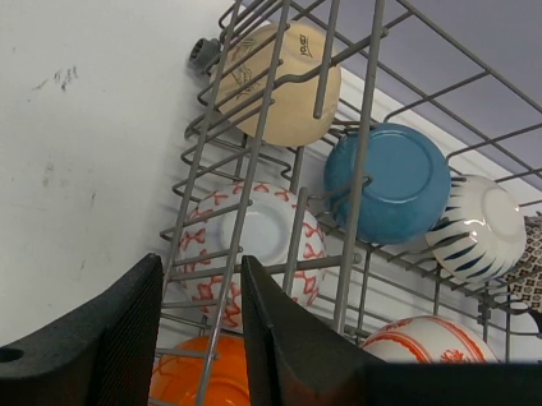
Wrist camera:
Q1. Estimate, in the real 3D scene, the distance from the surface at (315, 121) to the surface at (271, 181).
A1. 3.8 in.

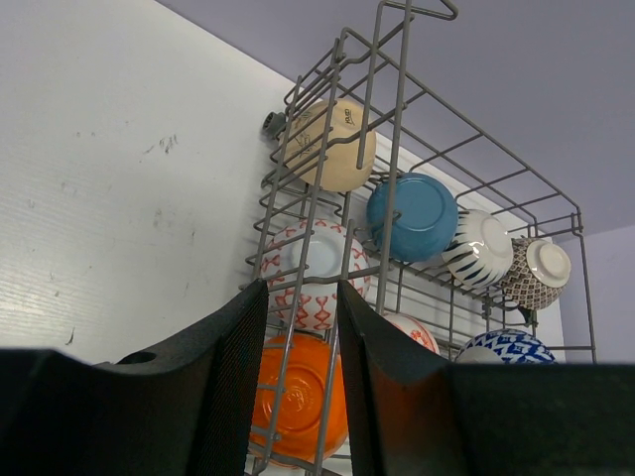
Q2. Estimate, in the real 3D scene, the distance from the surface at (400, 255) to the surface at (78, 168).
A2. 13.9 in.

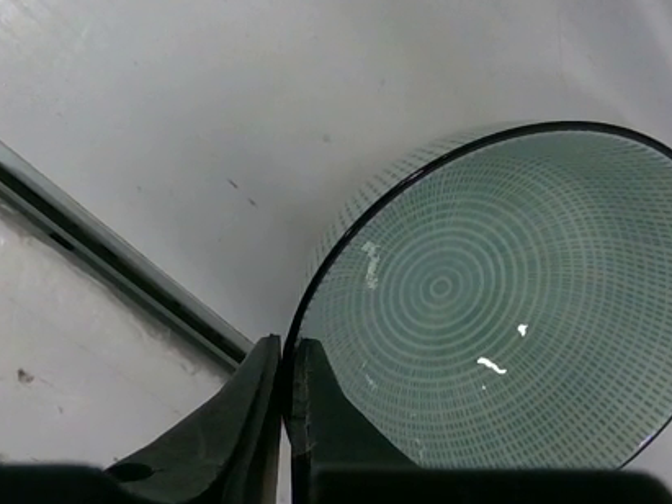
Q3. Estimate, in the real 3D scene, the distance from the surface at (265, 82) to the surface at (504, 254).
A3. 3.3 in.

